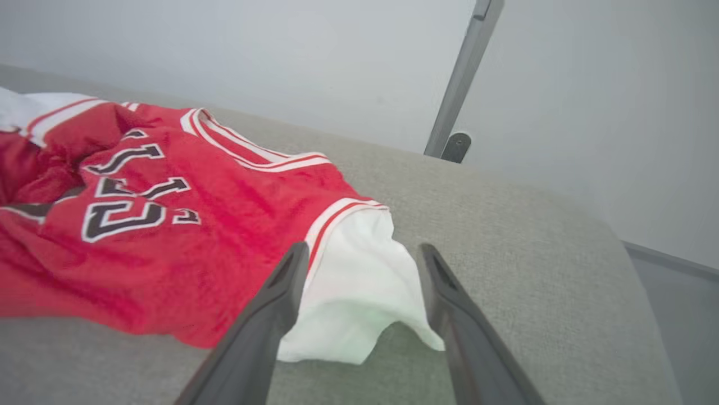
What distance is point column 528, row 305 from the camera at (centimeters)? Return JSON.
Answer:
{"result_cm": 24.0}
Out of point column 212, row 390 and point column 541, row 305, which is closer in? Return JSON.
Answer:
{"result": "point column 212, row 390"}
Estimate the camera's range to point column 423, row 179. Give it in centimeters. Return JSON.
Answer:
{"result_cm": 32.5}
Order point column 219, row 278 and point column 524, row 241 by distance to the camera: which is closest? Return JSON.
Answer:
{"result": "point column 219, row 278"}
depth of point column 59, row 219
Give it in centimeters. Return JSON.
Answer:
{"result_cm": 16.1}
